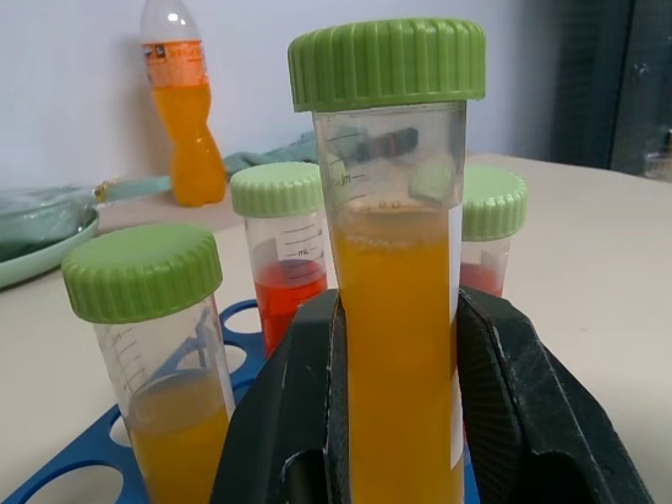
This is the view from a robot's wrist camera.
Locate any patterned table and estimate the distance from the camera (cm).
not visible
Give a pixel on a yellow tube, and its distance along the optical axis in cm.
(398, 370), 8.9 cm
